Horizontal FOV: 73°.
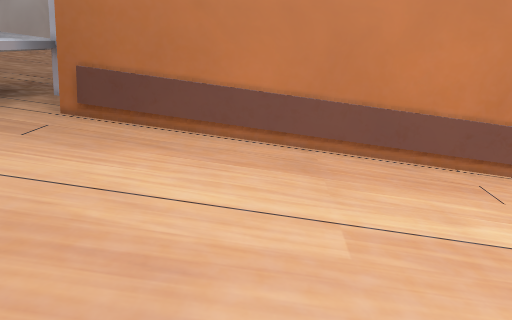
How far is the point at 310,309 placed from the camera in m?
0.496

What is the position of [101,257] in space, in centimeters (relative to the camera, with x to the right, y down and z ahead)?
(-24.1, 15.2, 54.4)

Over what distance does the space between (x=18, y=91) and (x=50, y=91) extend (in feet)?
0.401

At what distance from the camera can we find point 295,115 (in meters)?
1.214

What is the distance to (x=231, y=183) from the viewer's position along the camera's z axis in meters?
0.877

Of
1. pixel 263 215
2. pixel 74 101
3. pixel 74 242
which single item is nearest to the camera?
pixel 74 242

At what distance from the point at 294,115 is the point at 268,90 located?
0.125m

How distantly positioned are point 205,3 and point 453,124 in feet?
3.033

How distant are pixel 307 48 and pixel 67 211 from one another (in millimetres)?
857

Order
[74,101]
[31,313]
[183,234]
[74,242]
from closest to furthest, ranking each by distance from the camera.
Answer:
[31,313] < [74,242] < [183,234] < [74,101]

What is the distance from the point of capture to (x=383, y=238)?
0.716 meters

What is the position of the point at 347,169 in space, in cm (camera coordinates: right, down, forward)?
(28.8, 3.0, 109.8)

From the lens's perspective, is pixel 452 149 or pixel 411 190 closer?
pixel 411 190

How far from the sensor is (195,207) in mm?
735

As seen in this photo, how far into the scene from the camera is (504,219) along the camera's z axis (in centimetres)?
88.9

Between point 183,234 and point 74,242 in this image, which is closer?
point 74,242

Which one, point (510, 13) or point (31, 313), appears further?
point (510, 13)

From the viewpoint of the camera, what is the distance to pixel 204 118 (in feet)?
4.054

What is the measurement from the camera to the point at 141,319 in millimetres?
441

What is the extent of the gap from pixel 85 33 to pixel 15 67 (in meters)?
1.231

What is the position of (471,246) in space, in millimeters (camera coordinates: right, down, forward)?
(453, 182, 732)

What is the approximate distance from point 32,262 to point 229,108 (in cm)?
81.5

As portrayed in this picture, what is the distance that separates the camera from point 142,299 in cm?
47.3
